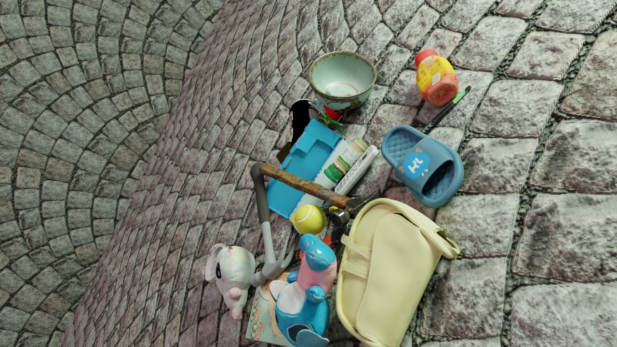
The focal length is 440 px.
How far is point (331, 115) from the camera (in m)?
1.137
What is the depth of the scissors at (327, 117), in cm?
107.1
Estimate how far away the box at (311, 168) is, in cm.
104.3
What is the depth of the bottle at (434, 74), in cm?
86.2
